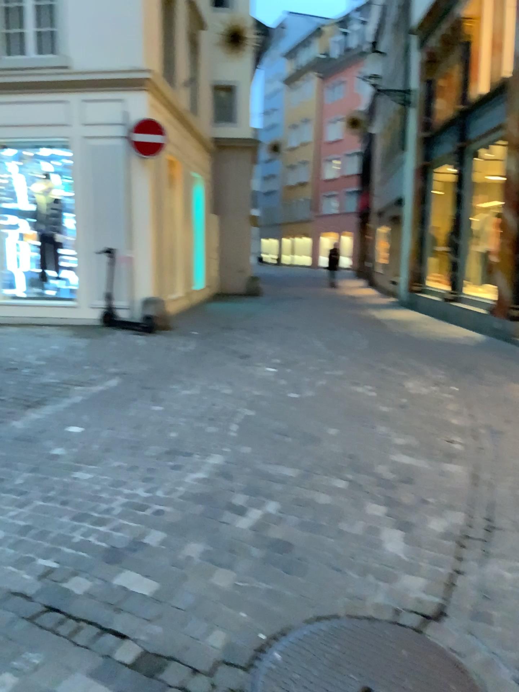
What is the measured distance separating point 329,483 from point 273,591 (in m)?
1.02

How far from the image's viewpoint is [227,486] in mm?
3086

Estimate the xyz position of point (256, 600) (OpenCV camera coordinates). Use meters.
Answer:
(-0.01, 0.98, 2.16)

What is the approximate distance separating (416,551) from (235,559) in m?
0.79

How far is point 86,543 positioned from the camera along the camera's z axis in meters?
2.50

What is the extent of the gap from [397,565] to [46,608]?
4.52 ft

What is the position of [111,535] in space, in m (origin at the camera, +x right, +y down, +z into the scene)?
(-0.66, 0.87, 2.56)

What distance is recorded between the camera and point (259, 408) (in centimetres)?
447

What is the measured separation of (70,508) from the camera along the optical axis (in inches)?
111

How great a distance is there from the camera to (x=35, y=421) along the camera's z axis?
13.9 feet

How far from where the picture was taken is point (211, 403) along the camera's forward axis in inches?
182

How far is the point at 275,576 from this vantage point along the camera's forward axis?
2.31 metres

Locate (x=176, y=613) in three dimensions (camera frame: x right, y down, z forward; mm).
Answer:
(-296, 984, 2066)

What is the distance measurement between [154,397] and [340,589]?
2856 mm

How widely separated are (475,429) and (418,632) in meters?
2.32

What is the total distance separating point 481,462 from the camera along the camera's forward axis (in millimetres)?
3510

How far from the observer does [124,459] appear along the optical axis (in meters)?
3.45
